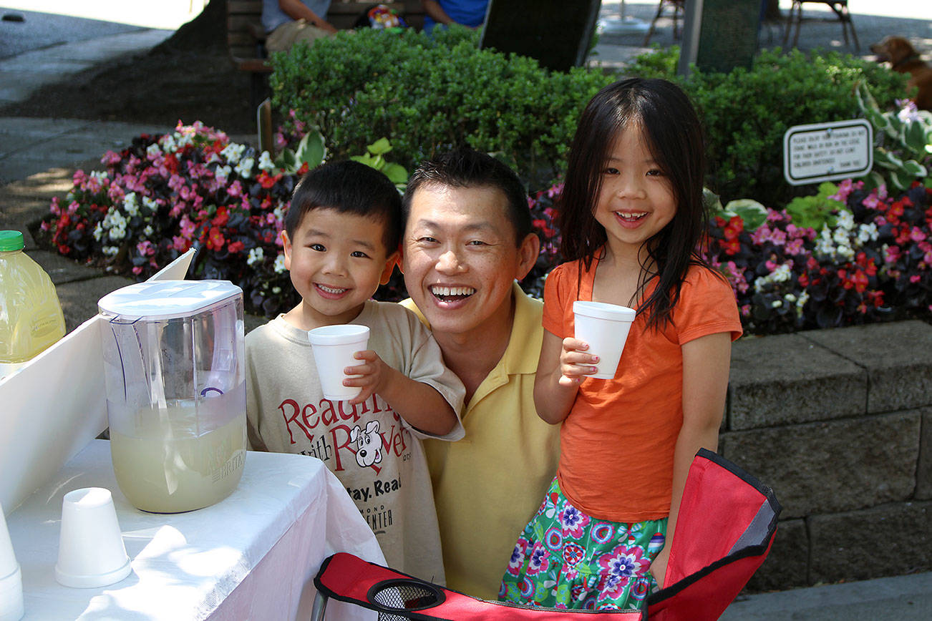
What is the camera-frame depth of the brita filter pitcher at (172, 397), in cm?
148.6
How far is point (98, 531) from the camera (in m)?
1.30
